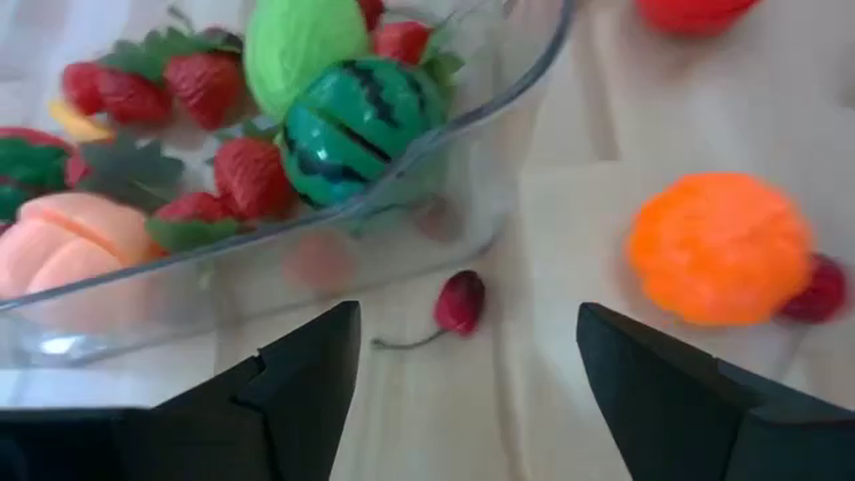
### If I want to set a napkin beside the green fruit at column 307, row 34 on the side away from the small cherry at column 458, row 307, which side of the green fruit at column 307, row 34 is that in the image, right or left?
left

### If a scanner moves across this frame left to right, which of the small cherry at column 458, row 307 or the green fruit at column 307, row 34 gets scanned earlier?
the green fruit

